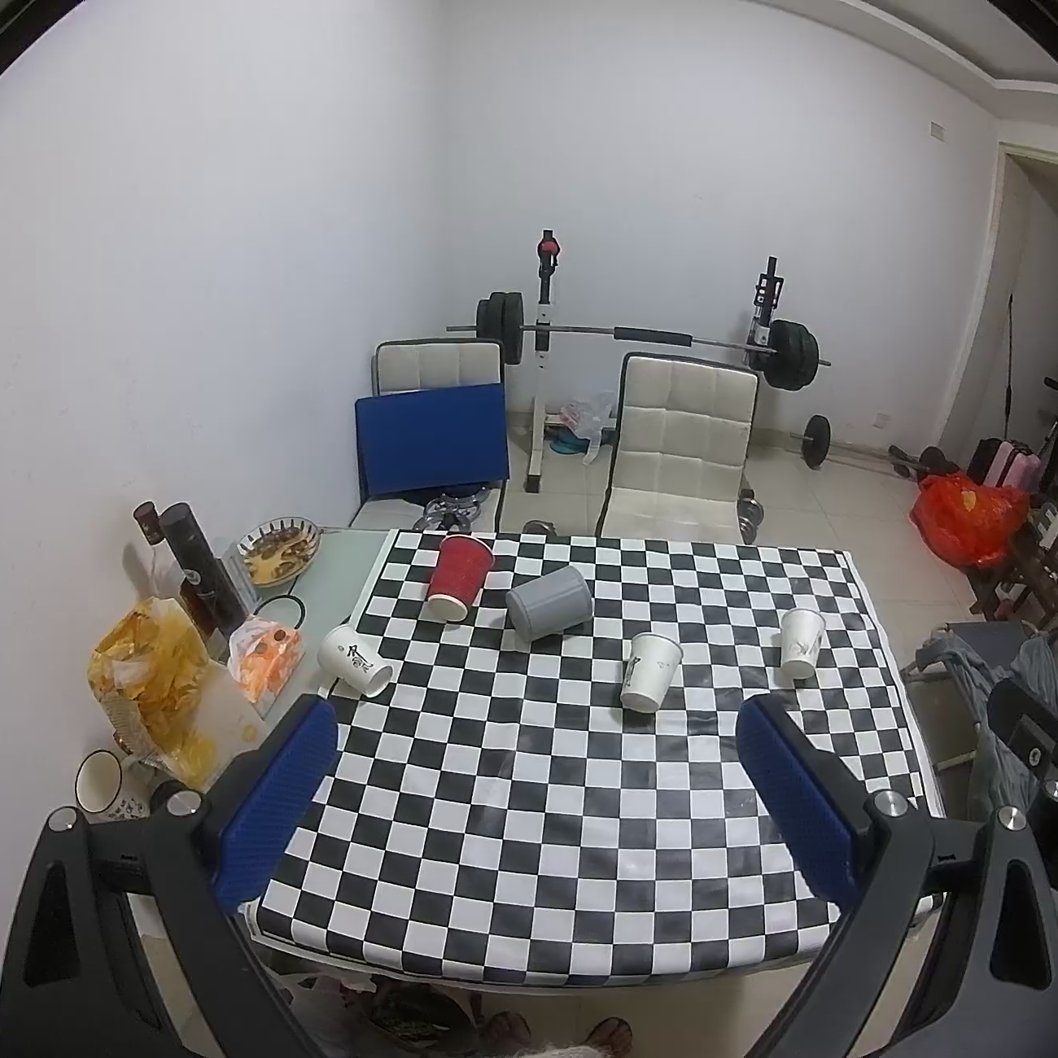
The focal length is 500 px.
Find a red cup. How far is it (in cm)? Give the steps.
Location: (458, 577)
Opposite edges: (445, 622), (471, 537)
Size in the image = √((471 − 445)² + (622 − 537)²) = 89 px
Real size ≈ 12.8 cm
Depth = focal length × real size ÷ size in the image = 500 × 12.8 ÷ 89 = 71.9 cm
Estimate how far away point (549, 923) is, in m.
0.411
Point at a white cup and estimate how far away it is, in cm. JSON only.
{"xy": [355, 658], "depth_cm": 59.2}
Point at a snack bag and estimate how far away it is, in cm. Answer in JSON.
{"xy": [152, 692], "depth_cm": 36.2}
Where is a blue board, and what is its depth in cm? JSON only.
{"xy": [434, 444], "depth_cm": 137.6}
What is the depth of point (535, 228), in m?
1.792
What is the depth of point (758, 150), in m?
1.455
